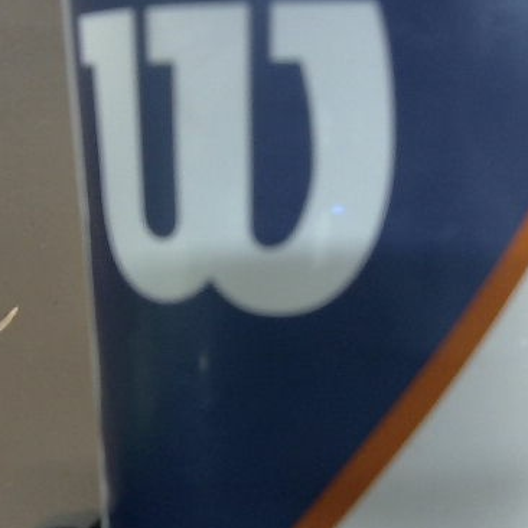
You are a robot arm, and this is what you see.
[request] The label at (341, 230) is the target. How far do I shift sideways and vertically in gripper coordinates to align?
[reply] It's 11 millimeters to the right and 51 millimeters up in the gripper's frame.
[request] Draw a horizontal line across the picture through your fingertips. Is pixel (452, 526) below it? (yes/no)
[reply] Yes.
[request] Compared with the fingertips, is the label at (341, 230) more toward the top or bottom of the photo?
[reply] The label at (341, 230) is nearer the top of the photo than the fingertips.
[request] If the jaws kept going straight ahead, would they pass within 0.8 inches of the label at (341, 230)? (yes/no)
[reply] no
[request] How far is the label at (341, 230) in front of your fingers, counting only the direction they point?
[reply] Looks like 31 millimeters.
